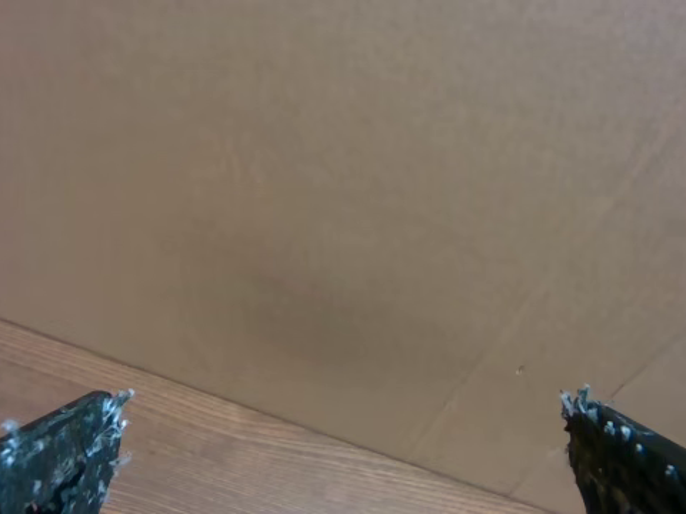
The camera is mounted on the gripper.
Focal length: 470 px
(1) Which has more distance from the camera: pixel (636, 480) or the brown cardboard wall at (365, 186)? Tell me briefly.
Solution: I'd go with the brown cardboard wall at (365, 186).
(2) quick check: pixel (70, 457) or pixel (488, 79) closer to cam? Tell me briefly.
Solution: pixel (70, 457)
(3) Measure how far the brown cardboard wall at (365, 186) and pixel (70, 457) are from each other. Tell me briefly.
Solution: It comes to 0.341 m.
(4) Pixel (593, 439) — depth? Tell me briefly.
Solution: Looks like 0.087 m.
(5) How far away does pixel (489, 50) sit from the point where this was shot? Tell me briefly.
Solution: Looks like 0.318 m.
(6) does the camera sit more than 0.4 m from pixel (150, 300)
Solution: Yes.
